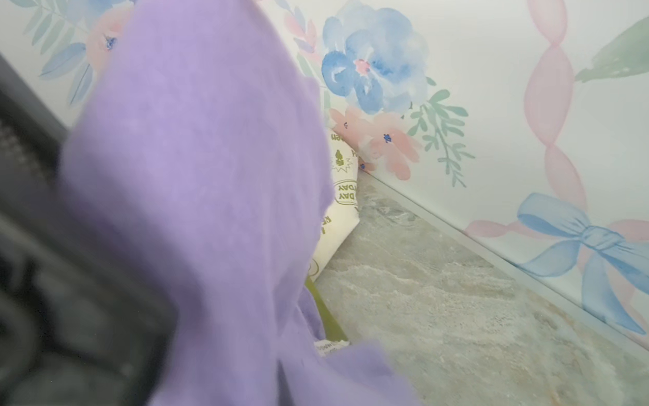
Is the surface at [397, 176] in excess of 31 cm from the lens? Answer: yes
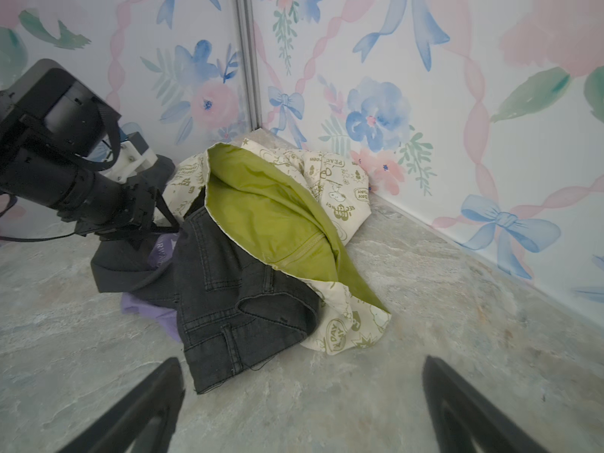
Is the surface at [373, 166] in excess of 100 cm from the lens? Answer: no
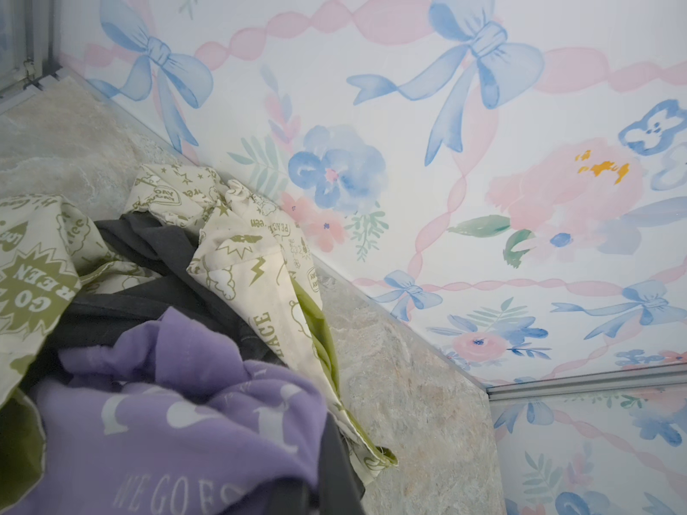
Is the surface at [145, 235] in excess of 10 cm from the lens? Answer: yes
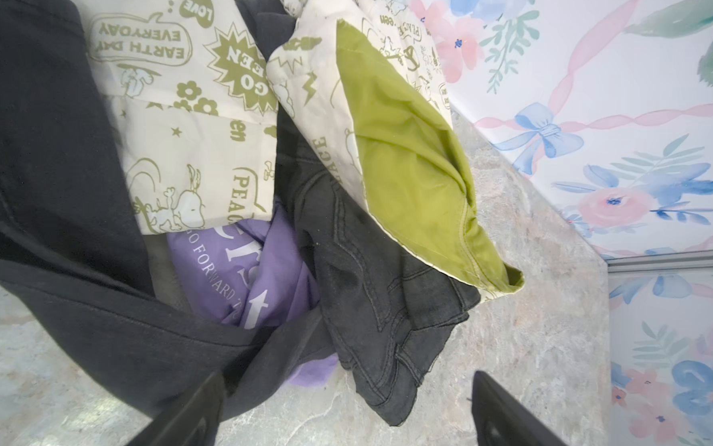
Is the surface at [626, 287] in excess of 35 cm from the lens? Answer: yes
